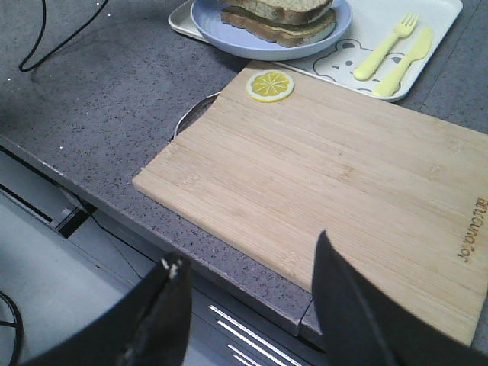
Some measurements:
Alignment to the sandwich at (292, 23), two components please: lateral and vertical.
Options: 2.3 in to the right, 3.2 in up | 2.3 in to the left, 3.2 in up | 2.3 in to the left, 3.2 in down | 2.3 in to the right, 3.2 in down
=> 2.3 in to the right, 3.2 in up
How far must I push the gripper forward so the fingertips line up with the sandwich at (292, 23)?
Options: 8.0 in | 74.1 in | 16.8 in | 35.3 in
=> 16.8 in
